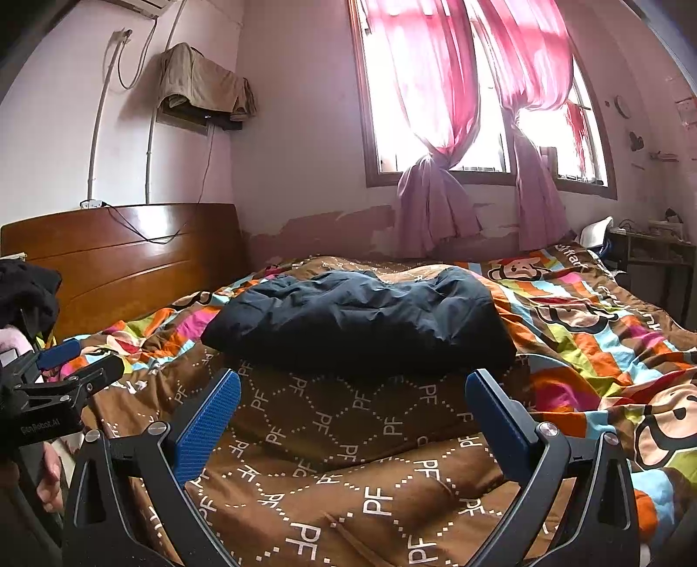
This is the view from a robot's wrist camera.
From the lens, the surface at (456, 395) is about 0.3 meters away.
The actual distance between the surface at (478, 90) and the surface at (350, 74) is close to 0.8 meters.
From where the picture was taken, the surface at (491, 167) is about 1.3 meters away.
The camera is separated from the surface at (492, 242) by 1.3 meters.
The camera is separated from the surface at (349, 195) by 1.5 meters.
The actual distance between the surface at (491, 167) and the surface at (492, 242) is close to 0.5 meters.
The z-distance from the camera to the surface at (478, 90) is 1.1 meters.
